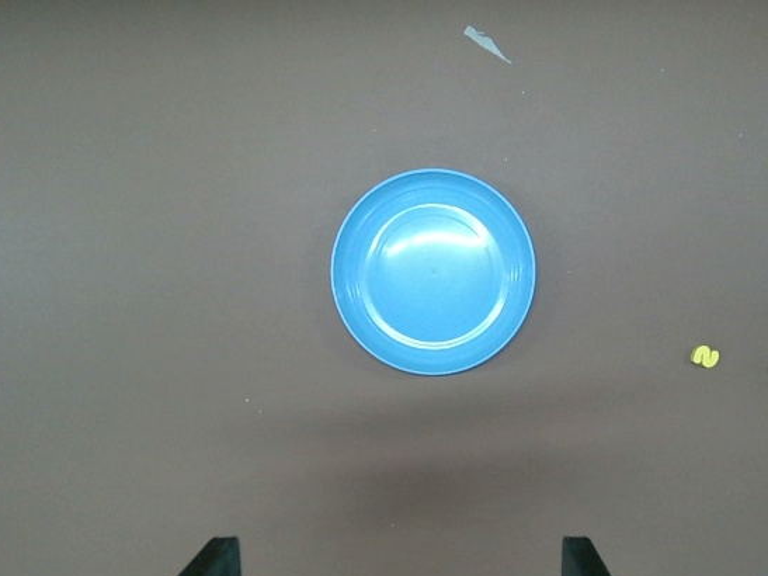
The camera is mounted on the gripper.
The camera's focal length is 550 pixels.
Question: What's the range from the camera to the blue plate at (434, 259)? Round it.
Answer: 54 cm

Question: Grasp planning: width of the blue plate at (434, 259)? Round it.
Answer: 19 cm

